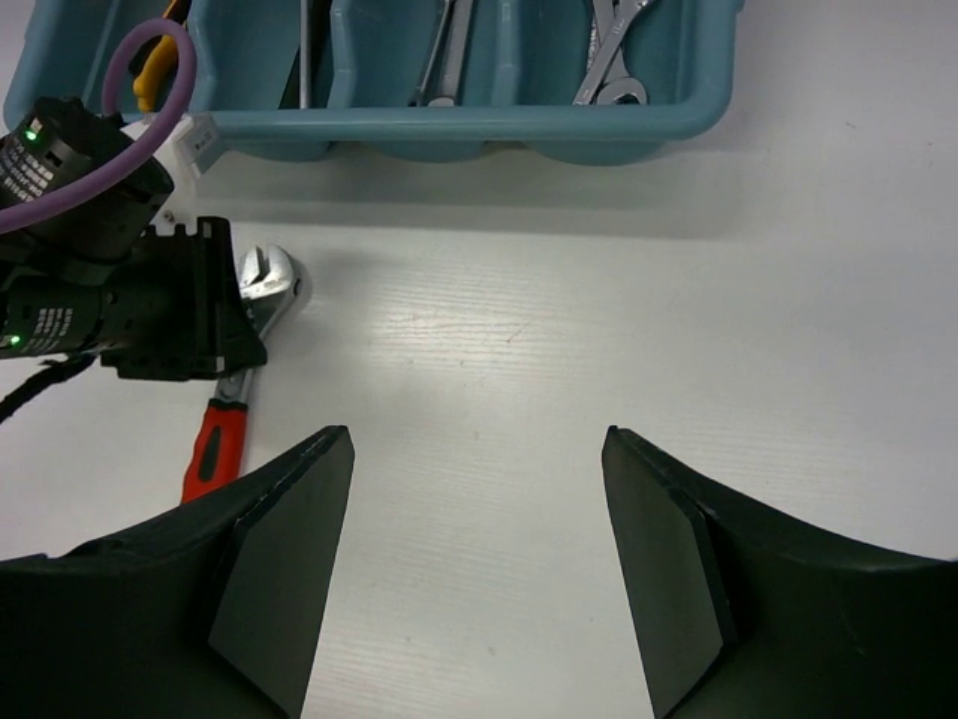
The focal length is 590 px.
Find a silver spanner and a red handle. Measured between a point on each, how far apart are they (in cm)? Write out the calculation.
Silver spanner: pixel (600, 74), depth ≈ 41.2 cm
Red handle: pixel (217, 450), depth ≈ 41.1 cm
Gap across the image ≈ 37.7 cm
Depth gap = 41.2 - 41.1 = 0.1 cm
Straight-line distance = √(gap across the image² + depth gap²) = √(37.7² + 0.1²) = 37.7 cm
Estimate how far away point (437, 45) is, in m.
0.456
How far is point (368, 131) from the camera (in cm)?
36.1
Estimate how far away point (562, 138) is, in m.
0.337
